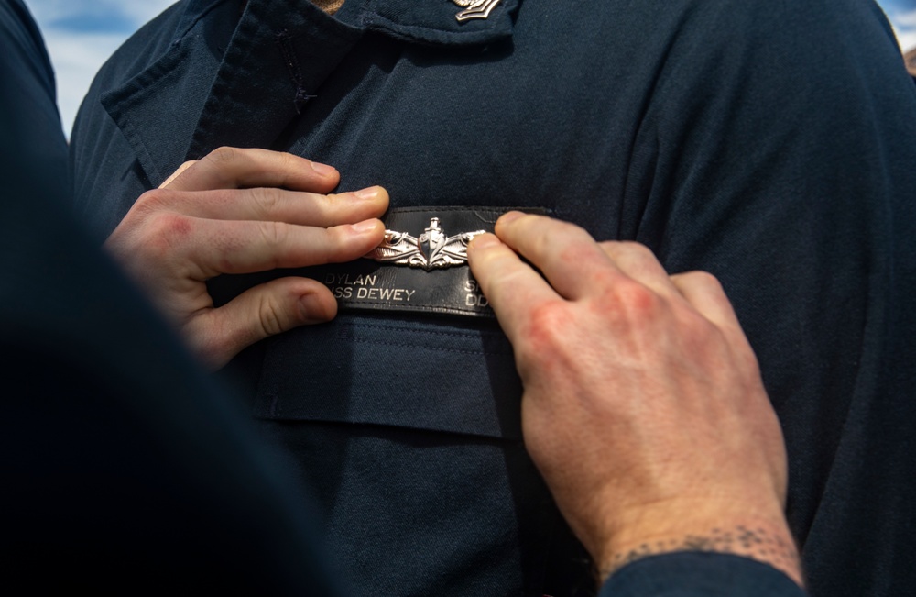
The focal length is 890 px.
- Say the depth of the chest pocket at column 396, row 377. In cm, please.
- Its depth is about 40.2 centimeters.
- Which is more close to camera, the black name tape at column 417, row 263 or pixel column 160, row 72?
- Going with the black name tape at column 417, row 263.
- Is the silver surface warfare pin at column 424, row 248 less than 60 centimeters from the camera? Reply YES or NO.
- YES
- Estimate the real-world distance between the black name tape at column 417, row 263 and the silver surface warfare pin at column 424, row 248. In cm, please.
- About 0.8 centimeters, straight-line.
